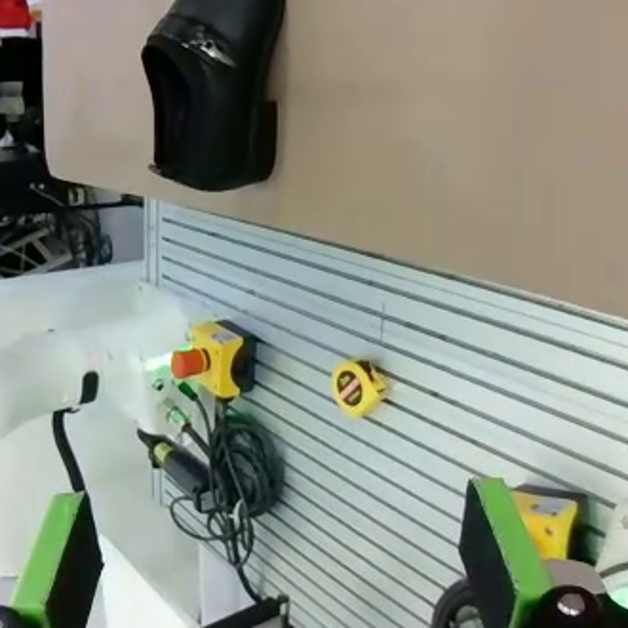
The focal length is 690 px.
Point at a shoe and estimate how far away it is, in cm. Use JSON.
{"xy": [206, 56], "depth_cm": 52.5}
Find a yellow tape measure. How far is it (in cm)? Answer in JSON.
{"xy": [358, 389], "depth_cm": 73.5}
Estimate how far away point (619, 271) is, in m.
0.36
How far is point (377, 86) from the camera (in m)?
0.48
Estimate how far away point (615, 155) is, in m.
0.35
